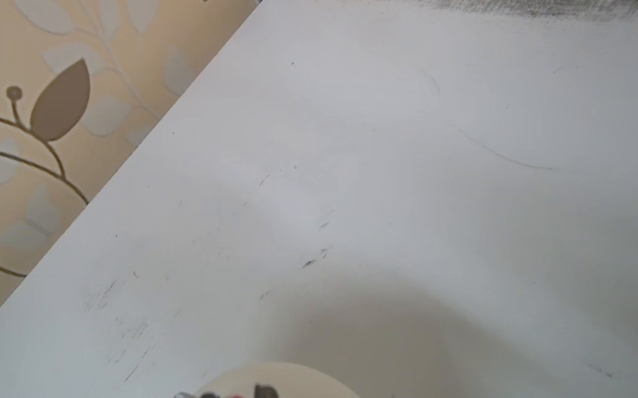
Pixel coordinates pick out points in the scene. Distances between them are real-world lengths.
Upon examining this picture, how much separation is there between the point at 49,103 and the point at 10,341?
273 mm

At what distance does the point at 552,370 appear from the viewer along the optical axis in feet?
0.755

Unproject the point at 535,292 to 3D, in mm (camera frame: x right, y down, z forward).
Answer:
(110, 46, 251)

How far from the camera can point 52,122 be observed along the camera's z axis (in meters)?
0.477

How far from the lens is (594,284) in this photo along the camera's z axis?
0.799 ft

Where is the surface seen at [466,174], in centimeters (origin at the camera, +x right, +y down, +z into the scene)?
(9.3, -1.6, 30.2)

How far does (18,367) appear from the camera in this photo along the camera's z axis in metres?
0.373

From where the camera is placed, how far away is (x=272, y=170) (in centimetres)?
37.6

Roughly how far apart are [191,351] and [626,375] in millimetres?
250

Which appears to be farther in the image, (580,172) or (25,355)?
(25,355)

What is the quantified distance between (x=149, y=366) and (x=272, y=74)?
11.97 inches

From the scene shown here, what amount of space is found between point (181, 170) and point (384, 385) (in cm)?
29.0

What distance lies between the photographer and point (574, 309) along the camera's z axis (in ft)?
0.790

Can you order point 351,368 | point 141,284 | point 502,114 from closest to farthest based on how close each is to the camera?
point 351,368 → point 502,114 → point 141,284

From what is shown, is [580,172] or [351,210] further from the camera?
[351,210]

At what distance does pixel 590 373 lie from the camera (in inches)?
8.85

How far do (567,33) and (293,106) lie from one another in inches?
8.39

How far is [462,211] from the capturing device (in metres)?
0.289

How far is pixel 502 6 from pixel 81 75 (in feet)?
1.537

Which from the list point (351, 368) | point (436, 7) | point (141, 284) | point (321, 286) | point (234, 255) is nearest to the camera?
point (351, 368)

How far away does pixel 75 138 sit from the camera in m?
0.505

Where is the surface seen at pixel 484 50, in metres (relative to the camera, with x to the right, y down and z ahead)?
(0.123, -0.110, 0.354)

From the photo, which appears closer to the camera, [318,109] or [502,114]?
[502,114]
